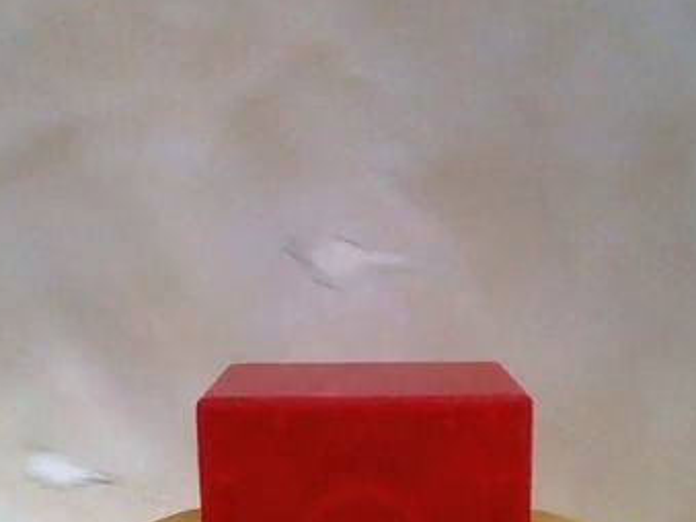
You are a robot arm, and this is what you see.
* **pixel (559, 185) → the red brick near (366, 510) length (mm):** 58
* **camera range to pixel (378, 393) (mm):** 77
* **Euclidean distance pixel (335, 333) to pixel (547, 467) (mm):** 36
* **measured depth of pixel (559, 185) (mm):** 114
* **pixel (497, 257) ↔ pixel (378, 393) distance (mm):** 44
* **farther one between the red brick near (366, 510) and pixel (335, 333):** pixel (335, 333)
